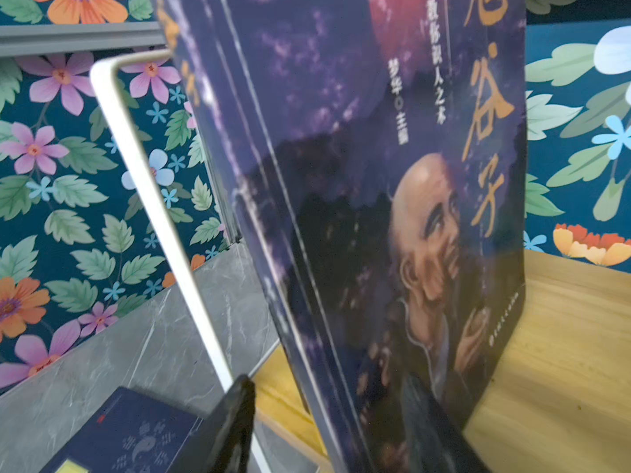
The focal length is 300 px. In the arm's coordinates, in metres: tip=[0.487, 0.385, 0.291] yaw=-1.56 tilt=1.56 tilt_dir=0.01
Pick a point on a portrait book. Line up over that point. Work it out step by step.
Portrait book: at (386, 191)
Where the gripper would land: (321, 387)
Gap right in the image ≈ 0.023 m
Gap up in the image ≈ 0.023 m
Image right, in the arm's axes = (cos(yaw), sin(yaw)) = (cos(-1.56), sin(-1.56)) = (0.011, -1.000)
Image up, in the arm's axes = (-sin(yaw), cos(yaw)) = (1.000, 0.011)
Move = gap right × image right + gap up × image up = 0.023 × (0.011, -1.000) + 0.023 × (1.000, 0.011) = (0.023, -0.023) m
New position = tip + move = (0.487, 0.385) + (0.023, -0.023) = (0.510, 0.362) m
Length of the move = √(0.023² + (-0.023)²) = 0.033 m
Lined up before the move (within 0.02 m)? 0.033 ≥ 0.02, so no
